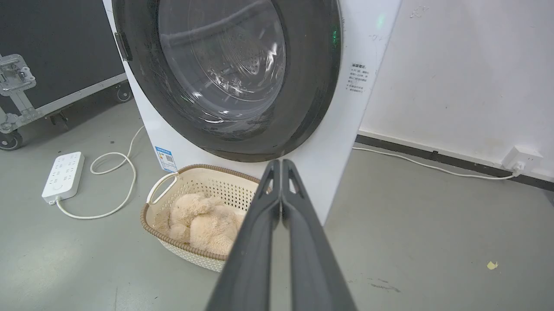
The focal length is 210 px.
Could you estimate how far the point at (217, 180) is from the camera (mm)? 649 millimetres
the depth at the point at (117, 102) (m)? 1.271 metres
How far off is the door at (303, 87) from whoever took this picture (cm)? 36.7 centimetres
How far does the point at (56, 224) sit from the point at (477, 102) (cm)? 149.6 centimetres
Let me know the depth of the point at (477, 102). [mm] 758 millimetres
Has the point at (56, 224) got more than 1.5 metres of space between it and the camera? no
